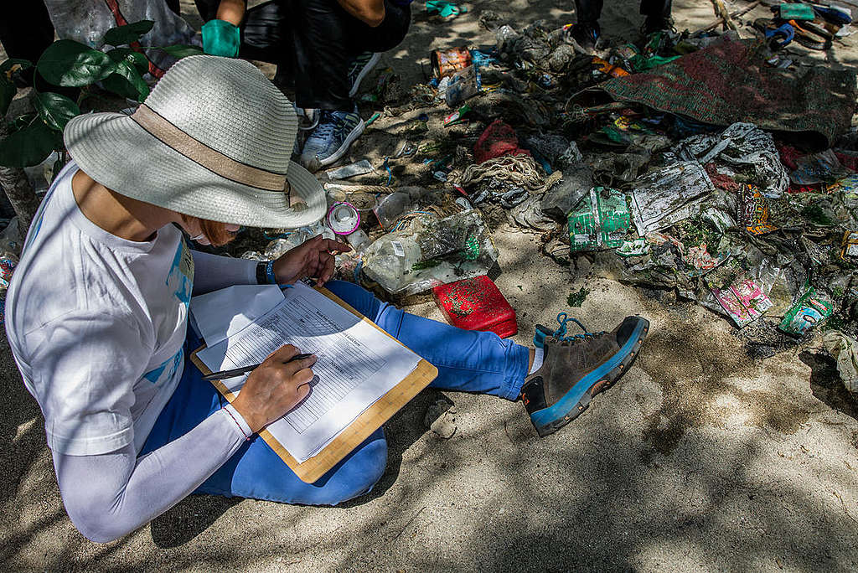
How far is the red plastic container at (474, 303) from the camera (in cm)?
255.7
